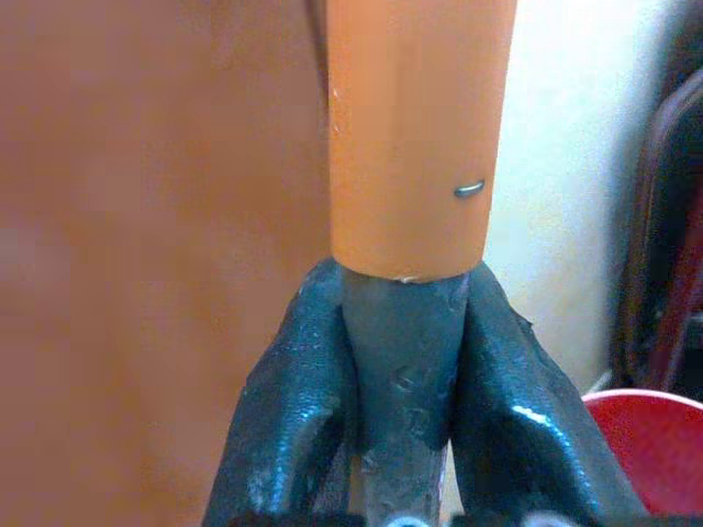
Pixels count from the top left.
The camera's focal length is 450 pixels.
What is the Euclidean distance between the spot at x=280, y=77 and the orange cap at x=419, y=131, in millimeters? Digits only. 247
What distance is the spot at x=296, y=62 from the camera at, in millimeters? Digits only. 279
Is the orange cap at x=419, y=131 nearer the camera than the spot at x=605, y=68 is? yes
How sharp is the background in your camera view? Blurry and out of focus
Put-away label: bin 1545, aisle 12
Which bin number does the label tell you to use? 1545
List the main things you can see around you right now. Dark gripper fingers, orange and dark cylindrical object, brown surface, pale wall, red round container
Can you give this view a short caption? Gripper holding an orange and dark cylinder
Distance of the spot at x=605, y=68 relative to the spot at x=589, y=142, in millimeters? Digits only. 86
